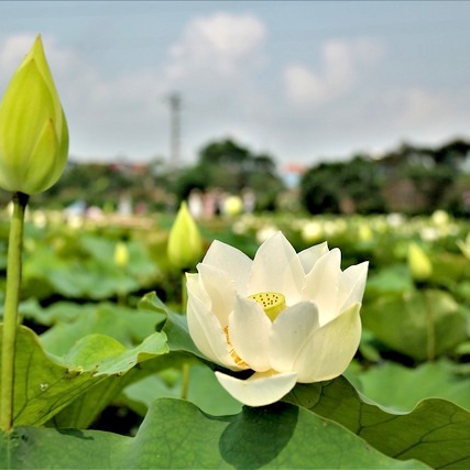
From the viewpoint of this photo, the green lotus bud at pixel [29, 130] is 840 millimetres away.
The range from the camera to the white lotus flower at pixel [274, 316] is 844 millimetres.
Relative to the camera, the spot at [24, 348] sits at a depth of 842 millimetres.
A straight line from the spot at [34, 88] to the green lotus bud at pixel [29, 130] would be 35 millimetres long.
